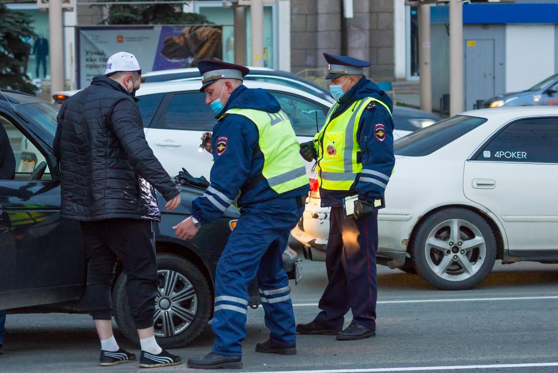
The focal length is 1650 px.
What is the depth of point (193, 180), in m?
11.312
